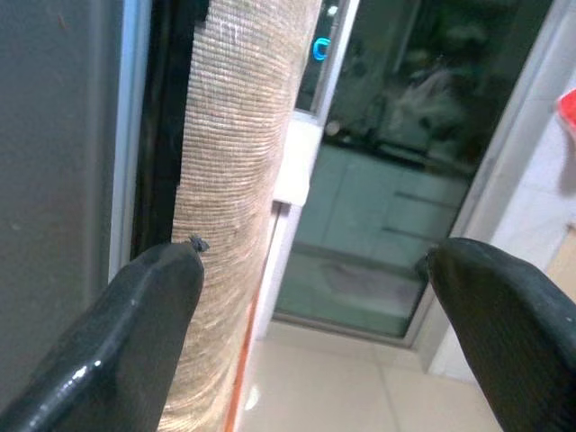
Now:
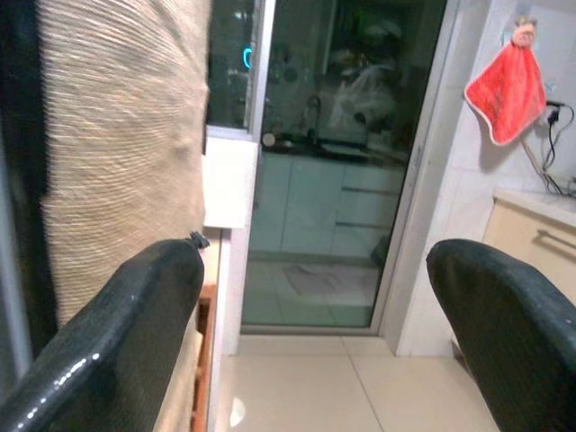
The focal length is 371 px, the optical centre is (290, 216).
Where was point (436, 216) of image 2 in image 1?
[494, 234]
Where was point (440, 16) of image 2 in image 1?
[531, 24]
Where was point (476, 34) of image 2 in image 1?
out of view
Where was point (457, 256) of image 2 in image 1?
on the gripper
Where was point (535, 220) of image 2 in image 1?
out of view
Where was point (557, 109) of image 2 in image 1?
out of view
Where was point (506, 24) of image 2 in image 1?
out of view
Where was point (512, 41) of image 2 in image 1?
out of view
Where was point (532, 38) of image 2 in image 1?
out of view
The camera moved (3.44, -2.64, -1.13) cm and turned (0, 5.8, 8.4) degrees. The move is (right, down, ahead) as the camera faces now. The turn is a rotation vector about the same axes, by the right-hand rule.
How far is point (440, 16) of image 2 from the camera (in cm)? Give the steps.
Same point in image 1: (531, 24)
Lens distortion: small
Without the rotation = (531, 24) rotated by (0, -5.8, -8.4) degrees = (453, 6)
Shift in x = 453 - 440 = 13 px
Pixels from centre = 453 - 290 = 163 px
Depth = (focal length × move right - pixels from centre × move ahead) / shift = (371 × 3.44 - 163 × (-1.13)) / 13 = (1276.24 - (-184.19)) / 13 = 1460.43 / 13 = 112.3 cm
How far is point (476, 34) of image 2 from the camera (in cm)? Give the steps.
Same point in image 1: out of view, so can't triangulate
Estimated depth ≈ 104.1 cm
